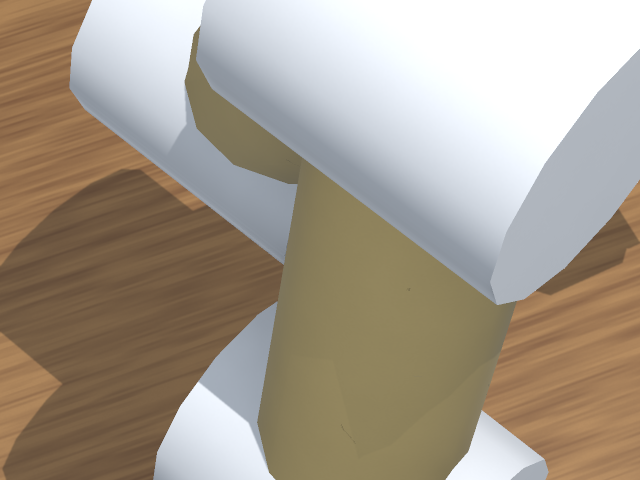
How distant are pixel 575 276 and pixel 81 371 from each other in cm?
21.5

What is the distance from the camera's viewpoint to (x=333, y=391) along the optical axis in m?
0.618

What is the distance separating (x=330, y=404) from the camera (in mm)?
623

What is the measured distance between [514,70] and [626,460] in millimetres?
448

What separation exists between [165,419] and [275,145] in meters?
0.332

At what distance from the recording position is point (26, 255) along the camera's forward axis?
3.165 ft

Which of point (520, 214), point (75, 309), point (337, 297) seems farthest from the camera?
point (75, 309)

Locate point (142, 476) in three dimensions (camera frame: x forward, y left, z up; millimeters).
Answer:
(915, 73, -97)

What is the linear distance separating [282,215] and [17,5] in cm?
38.8

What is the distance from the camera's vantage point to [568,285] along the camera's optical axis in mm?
956

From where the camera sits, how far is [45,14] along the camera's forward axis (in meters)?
1.024

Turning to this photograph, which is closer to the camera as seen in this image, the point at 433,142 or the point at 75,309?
the point at 433,142

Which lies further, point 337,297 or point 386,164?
point 337,297

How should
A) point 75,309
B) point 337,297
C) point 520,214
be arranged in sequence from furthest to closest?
1. point 75,309
2. point 337,297
3. point 520,214

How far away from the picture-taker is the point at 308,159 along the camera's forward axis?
54.9cm

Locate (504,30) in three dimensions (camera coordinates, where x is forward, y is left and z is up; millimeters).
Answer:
(498, -41, 47)

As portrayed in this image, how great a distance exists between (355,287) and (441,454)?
0.299 feet

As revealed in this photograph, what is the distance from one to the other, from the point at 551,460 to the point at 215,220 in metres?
0.181

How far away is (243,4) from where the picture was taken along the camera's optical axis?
0.524m

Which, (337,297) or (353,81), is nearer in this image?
(353,81)

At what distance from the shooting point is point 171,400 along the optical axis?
0.932 metres

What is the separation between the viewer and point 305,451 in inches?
25.57

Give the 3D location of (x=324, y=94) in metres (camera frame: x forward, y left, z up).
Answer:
(0.518, -0.001, 0.034)
